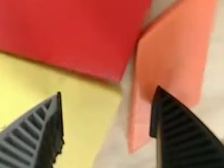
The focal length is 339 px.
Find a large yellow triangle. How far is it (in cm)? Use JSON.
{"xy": [82, 120], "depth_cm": 13.3}
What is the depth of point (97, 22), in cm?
11.9
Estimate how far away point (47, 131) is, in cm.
10.6
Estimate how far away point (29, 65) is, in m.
0.12
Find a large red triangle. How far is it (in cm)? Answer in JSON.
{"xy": [80, 4], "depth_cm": 11.6}
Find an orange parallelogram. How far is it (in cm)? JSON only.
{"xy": [178, 53], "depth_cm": 12.5}
